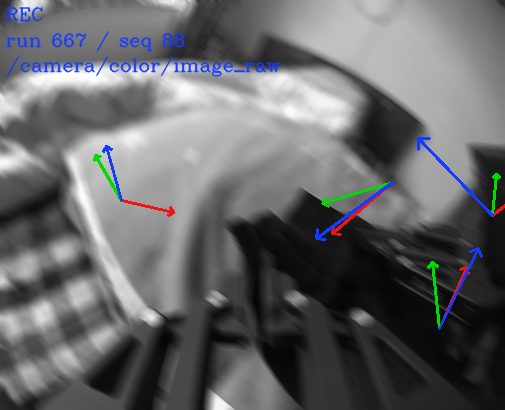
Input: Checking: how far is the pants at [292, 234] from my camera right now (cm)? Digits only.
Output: 15.6
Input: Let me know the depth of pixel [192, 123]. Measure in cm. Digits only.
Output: 27.4
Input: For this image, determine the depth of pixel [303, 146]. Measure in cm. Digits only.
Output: 29.3
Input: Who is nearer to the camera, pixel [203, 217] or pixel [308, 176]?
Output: pixel [203, 217]
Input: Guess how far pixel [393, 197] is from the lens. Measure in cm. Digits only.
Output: 37.0
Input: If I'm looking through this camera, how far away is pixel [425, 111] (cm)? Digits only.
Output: 98.1
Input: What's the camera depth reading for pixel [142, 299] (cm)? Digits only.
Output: 12.3
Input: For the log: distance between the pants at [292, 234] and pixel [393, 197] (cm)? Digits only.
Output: 34.4
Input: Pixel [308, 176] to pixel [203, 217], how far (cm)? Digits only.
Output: 13.8
